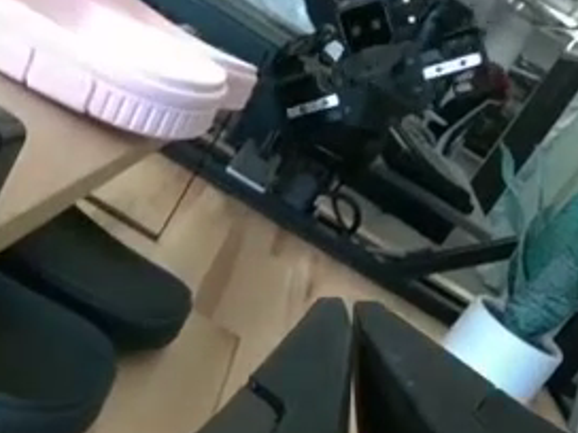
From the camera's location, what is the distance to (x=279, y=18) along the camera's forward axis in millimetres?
1164

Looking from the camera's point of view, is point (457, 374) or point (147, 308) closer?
point (457, 374)

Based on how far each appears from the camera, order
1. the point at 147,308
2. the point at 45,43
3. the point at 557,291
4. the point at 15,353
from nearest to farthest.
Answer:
the point at 45,43 → the point at 15,353 → the point at 147,308 → the point at 557,291

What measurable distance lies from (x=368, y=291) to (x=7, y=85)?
19.84 inches

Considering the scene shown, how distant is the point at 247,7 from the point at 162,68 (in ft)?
2.972

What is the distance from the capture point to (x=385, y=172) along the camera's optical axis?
100.9cm

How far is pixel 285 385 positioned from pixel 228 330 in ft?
1.289

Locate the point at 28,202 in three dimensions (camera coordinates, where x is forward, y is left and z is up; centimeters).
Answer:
(18.9, 7.2, 0.4)

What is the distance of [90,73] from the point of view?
9.85 inches

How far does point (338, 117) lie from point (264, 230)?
0.140 meters

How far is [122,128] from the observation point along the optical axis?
0.275m

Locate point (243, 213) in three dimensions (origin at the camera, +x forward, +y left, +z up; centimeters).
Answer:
(69.3, 4.6, 0.3)

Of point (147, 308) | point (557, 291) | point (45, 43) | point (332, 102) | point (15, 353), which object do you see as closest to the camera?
point (45, 43)

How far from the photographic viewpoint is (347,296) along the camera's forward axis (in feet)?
2.157

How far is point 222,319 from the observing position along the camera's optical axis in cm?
49.4

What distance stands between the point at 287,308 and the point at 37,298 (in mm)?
266

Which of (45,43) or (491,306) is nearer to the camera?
(45,43)

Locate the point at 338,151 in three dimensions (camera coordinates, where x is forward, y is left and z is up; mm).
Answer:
(735, -53, 69)

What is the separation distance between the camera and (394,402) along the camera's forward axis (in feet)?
0.256

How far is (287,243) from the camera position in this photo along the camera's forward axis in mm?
691

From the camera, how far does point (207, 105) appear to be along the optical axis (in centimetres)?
27.8

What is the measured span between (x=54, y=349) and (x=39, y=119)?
11.8 cm

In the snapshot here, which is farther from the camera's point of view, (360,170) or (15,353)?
(360,170)
